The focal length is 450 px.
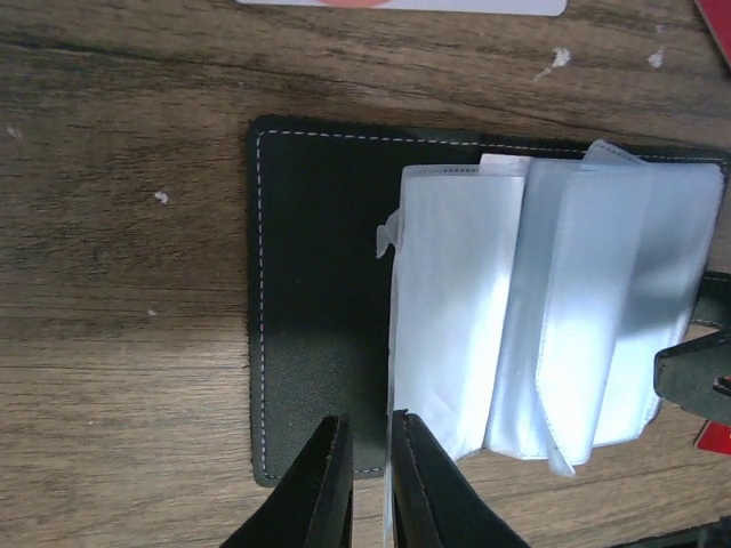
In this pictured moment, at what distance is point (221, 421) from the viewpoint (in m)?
0.129

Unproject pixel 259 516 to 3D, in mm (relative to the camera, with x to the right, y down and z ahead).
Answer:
(-14, 30, 57)

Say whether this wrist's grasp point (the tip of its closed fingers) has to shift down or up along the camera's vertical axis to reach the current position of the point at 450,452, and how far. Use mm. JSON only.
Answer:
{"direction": "down", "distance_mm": 22}

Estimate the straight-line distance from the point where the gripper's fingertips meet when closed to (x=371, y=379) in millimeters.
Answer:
41

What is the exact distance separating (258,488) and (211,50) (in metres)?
0.124

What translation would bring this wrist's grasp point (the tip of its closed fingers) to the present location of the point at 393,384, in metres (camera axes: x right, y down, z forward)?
(0.006, -0.003, 0.037)

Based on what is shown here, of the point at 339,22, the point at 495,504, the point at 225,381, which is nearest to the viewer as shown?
the point at 339,22

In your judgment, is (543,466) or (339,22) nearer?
(339,22)

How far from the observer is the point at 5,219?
0.097m

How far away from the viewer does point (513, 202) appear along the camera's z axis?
12.5 centimetres

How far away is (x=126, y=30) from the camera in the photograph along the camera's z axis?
0.305 feet

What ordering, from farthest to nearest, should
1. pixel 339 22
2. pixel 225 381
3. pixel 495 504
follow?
pixel 495 504 → pixel 225 381 → pixel 339 22

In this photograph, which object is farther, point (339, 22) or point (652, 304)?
point (652, 304)

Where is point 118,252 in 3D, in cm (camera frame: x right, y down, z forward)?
(-6.0, -0.6, 10.6)

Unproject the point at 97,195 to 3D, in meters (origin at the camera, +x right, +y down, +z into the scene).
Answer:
(-0.062, -0.019, 0.101)

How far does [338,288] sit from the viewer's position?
0.401 ft

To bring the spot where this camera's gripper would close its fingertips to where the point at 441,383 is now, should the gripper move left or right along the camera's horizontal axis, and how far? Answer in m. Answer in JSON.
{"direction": "right", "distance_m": 0.021}

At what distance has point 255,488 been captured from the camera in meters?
0.140

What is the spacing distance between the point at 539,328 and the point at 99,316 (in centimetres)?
11.7

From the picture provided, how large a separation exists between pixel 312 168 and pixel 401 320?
0.158 feet

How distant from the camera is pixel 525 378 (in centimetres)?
13.5

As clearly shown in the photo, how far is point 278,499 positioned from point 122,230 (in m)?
0.076

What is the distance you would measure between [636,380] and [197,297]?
148 millimetres

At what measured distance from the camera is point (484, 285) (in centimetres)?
12.9

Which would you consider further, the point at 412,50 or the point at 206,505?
the point at 206,505

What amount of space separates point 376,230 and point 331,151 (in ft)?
0.078

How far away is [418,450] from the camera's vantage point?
7.4 cm
